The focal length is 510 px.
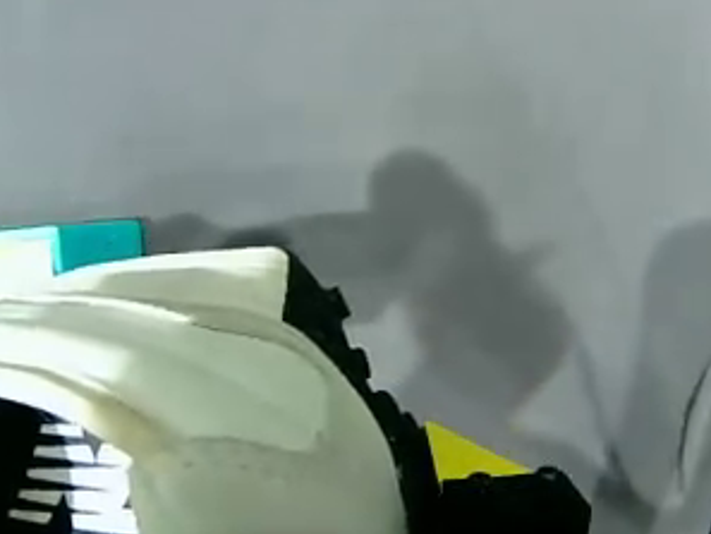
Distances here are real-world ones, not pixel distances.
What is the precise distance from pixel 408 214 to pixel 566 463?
303mm

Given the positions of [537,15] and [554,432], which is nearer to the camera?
[537,15]

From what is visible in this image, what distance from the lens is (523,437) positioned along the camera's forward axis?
0.457 m

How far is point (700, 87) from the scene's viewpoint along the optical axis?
41.4 cm

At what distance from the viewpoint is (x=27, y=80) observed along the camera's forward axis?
16.33 inches

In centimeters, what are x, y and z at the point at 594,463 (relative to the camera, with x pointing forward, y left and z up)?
(46.2, -24.6, -21.0)

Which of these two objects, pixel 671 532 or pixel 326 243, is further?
pixel 671 532

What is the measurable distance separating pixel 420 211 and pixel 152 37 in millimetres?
299

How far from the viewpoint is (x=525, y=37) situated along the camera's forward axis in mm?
413

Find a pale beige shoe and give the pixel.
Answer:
(207, 482)

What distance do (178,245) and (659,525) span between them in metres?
0.618

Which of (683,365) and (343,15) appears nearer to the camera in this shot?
(343,15)

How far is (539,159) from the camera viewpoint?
0.426m

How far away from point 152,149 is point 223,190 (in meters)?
0.080

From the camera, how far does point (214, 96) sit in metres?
0.420

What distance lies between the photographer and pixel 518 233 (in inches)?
17.09

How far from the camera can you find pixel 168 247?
17.17 inches

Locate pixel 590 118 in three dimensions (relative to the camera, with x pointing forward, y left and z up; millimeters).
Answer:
(421, -216, 137)
